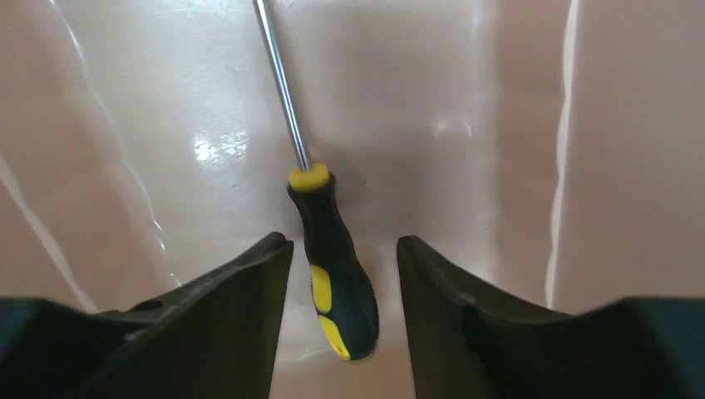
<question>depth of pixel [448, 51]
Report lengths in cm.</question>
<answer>I'd say 14.1 cm.</answer>
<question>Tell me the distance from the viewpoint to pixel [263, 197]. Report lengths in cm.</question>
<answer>About 15.9 cm from the camera.</answer>
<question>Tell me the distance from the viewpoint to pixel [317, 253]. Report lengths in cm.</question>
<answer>Approximately 14.6 cm.</answer>
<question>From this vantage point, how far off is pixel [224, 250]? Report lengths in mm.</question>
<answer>The depth is 168 mm.</answer>
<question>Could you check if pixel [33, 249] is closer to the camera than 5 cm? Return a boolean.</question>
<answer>False</answer>
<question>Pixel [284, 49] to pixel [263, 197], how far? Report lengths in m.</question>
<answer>I'd say 0.062 m.</answer>
